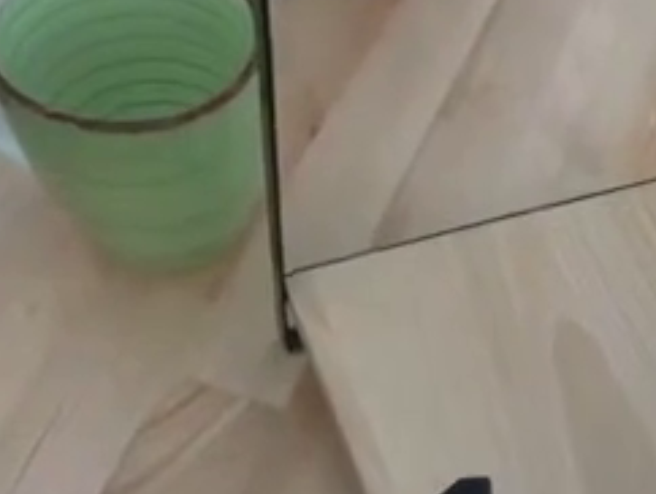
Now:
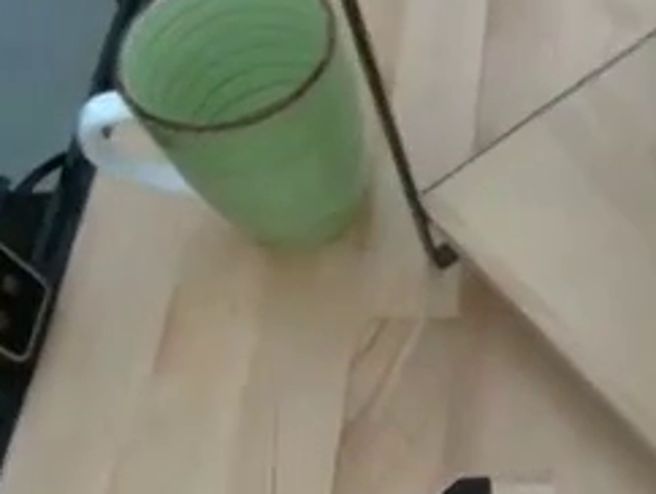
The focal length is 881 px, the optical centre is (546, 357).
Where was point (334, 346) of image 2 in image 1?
[132, 398]
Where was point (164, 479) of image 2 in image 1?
out of view
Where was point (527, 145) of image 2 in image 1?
[427, 262]
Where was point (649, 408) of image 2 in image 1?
out of view
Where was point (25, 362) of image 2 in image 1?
out of view
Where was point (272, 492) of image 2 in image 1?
out of view
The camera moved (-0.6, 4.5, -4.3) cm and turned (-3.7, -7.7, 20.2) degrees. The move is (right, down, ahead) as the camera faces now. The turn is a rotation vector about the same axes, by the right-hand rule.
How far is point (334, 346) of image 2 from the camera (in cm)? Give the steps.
In image 1: (132, 398)
Lens distortion: small
Without the rotation = (132, 398) rotated by (3.7, 7.7, -20.2) degrees = (295, 454)
Shift in y = 454 - 346 = 108 px
Pixels from centre = 454 - 357 = 97 px
Depth = (focal length * move down - pixels from centre * move ahead) / shift = (881 * 4.5 - 97 * (-4.3)) / 108 = (3964.5 - (-417.1)) / 108 = 4381.6 / 108 = 40.6 cm
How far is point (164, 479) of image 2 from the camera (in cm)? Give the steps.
In image 1: out of view, so can't triangulate
Depth by eye: about 37.5 cm
